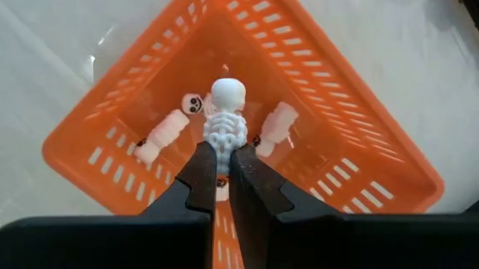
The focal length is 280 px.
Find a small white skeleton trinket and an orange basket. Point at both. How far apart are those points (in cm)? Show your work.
Small white skeleton trinket: pixel (225, 130), depth ≈ 10.5 cm
Orange basket: pixel (235, 23), depth ≈ 15.4 cm
Difference across the image ≈ 5.6 cm
Depth difference = 15.4 - 10.5 = 4.9 cm
Distance = sqrt(difference across the image^2 + depth difference^2) = sqrt(5.6^2 + 4.9^2) = 7.4 cm
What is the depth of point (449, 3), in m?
0.17
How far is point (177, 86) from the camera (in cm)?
16.2
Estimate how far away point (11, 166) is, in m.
0.17
